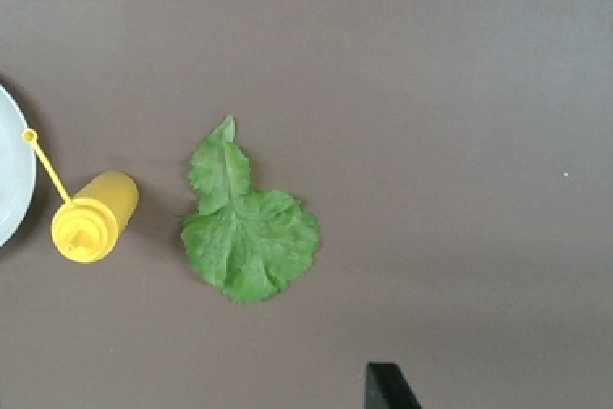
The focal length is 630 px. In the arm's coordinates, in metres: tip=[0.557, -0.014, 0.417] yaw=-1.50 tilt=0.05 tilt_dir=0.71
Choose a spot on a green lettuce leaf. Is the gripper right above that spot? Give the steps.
Green lettuce leaf: pixel (251, 240)
Going straight down, the gripper lands at: (226, 184)
Gap right in the picture ≈ 0.022 m
Gap up in the picture ≈ -0.051 m
Picture right, in the arm's axes = (cos(yaw), sin(yaw)) = (cos(-1.50), sin(-1.50)) = (0.071, -0.997)
Picture up, in the arm's axes = (-sin(yaw), cos(yaw)) = (0.997, 0.071)
Move = gap right × picture right + gap up × picture up = 0.022 × (0.071, -0.997) + (-0.051) × (0.997, 0.071) = (-0.049, -0.026) m
New position = tip + move = (0.557, -0.014) + (-0.049, -0.026) = (0.508, -0.040) m
Distance to move = √((-0.049)² + (-0.026)²) = 0.055 m
Lined up (within 0.02 m)? 0.055 ≥ 0.02, so no
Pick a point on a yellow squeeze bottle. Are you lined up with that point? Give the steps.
Yellow squeeze bottle: pixel (89, 220)
Going straight down, the gripper lands at: (226, 184)
Gap right in the picture ≈ -0.090 m
Gap up in the picture ≈ -0.007 m
Picture right, in the arm's axes = (cos(yaw), sin(yaw)) = (cos(-1.50), sin(-1.50)) = (0.071, -0.997)
Picture up, in the arm's axes = (-sin(yaw), cos(yaw)) = (0.997, 0.071)
Move = gap right × picture right + gap up × picture up = -0.090 × (0.071, -0.997) + (-0.007) × (0.997, 0.071) = (-0.013, 0.089) m
New position = tip + move = (0.557, -0.014) + (-0.013, 0.089) = (0.544, 0.075) m
Distance to move = √((-0.013)² + 0.089²) = 0.090 m
Lined up (within 0.02 m)? 0.090 ≥ 0.02, so no
